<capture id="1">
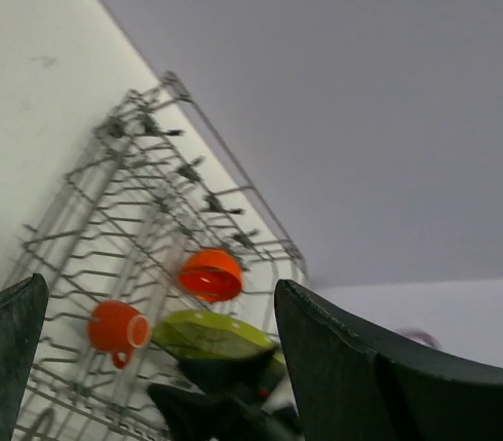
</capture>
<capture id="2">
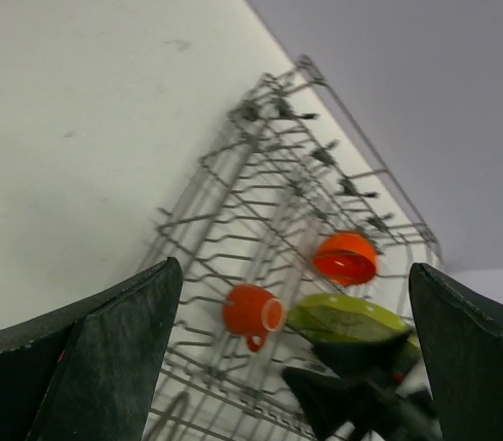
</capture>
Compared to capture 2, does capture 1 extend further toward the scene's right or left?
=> right
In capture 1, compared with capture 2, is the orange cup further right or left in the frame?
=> left
